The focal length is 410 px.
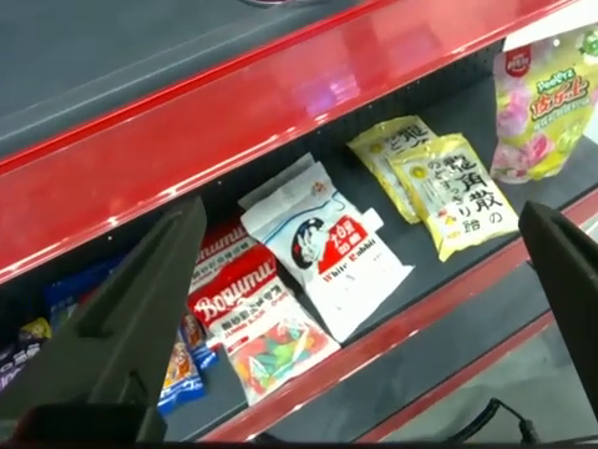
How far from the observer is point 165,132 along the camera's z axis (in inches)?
6.57

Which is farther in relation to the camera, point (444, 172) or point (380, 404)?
point (380, 404)

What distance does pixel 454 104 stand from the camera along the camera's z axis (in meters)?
0.708

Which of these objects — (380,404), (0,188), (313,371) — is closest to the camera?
(0,188)

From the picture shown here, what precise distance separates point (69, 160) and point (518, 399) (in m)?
0.997

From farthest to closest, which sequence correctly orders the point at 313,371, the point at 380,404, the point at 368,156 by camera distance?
the point at 380,404 > the point at 368,156 > the point at 313,371

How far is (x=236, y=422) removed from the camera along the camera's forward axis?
0.487 m

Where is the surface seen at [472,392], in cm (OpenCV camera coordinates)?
(39.0, 37.7, 88.5)

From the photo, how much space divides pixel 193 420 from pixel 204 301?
0.139m

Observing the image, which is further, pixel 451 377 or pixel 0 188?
pixel 451 377

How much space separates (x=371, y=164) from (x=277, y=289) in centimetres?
25.8

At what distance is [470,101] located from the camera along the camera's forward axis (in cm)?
70.7

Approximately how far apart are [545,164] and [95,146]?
59.6 centimetres

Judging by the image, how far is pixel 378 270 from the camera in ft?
1.744

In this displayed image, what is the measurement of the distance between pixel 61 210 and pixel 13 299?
52.5cm

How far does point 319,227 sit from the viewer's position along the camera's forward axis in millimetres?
553

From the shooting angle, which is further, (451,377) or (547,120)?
(451,377)

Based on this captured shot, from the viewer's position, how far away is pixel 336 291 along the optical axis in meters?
0.523

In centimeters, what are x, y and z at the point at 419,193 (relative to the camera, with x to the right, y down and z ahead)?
(17.2, -4.3, 57.9)

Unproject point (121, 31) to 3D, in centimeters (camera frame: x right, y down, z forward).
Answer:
(-8.0, -8.7, 19.5)

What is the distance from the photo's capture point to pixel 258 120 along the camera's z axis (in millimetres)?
178

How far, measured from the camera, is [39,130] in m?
0.162

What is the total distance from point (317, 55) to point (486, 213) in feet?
1.502
